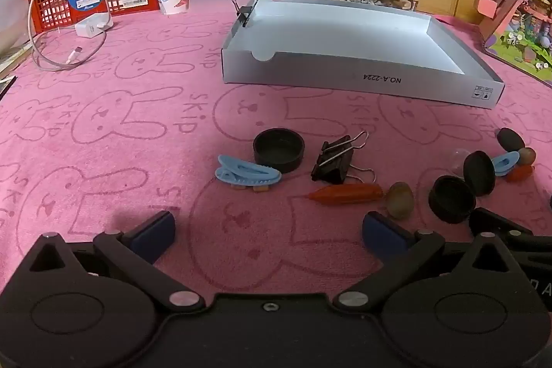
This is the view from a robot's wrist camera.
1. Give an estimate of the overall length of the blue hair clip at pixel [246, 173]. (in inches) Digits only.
1.4
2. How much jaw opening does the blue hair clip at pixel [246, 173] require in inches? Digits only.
0.6
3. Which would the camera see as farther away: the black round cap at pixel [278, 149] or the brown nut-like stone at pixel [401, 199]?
black round cap
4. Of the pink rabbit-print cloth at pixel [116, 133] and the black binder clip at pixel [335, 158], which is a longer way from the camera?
pink rabbit-print cloth
